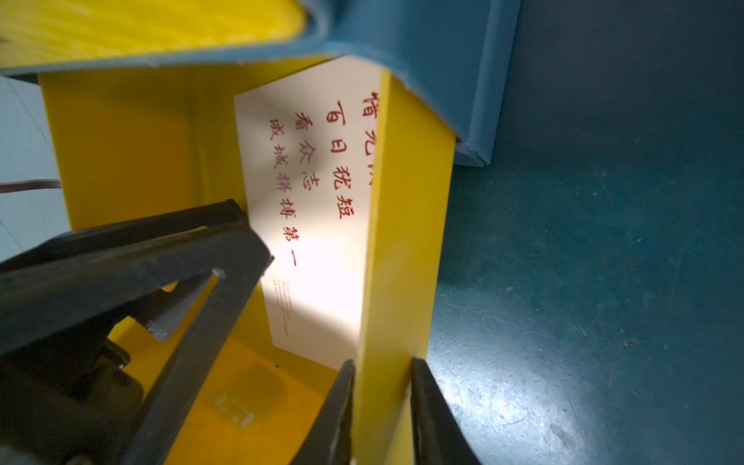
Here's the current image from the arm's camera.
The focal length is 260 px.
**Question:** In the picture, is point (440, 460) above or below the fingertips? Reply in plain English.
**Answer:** In the picture, point (440, 460) is below the fingertips.

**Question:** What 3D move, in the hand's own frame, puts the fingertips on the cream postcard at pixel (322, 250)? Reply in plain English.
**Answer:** To get to the cream postcard at pixel (322, 250): 29 millimetres left, 18 millimetres up and 56 millimetres forward.

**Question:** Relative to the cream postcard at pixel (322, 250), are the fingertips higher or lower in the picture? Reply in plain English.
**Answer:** In the picture, the fingertips appear lower than the cream postcard at pixel (322, 250).

